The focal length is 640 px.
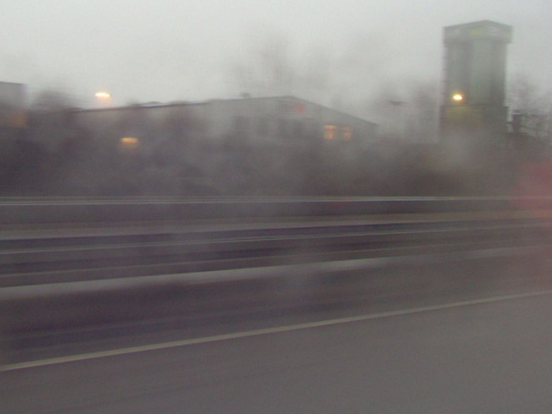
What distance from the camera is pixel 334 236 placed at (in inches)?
324

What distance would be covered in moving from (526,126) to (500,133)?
2.02m

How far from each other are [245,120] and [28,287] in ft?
78.5

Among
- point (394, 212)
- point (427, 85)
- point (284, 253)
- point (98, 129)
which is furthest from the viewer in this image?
point (427, 85)

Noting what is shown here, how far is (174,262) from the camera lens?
674cm

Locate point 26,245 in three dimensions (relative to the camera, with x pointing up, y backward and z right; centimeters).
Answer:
(-39, -603, -246)

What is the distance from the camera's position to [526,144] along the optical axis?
4742 centimetres

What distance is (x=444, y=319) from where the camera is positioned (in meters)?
6.83

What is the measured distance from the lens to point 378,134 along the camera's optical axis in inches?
1345

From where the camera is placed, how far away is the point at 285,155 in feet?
90.2

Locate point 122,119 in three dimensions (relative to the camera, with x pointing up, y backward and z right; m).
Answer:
(2.98, -22.11, -5.43)

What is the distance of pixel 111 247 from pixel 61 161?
15.7 meters

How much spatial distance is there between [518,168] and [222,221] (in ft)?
109

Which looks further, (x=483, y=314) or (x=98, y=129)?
(x=98, y=129)

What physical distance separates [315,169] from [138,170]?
330 inches

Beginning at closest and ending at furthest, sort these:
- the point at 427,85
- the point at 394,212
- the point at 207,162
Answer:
the point at 394,212
the point at 207,162
the point at 427,85

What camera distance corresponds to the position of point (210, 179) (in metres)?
24.3

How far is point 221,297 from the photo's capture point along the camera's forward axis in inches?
269

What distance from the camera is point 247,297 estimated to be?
23.4 ft

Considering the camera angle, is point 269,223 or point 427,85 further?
point 427,85

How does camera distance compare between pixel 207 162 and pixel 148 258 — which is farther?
pixel 207 162

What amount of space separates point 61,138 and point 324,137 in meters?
15.0

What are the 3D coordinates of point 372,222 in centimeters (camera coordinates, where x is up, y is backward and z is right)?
(-21, -948, 131)
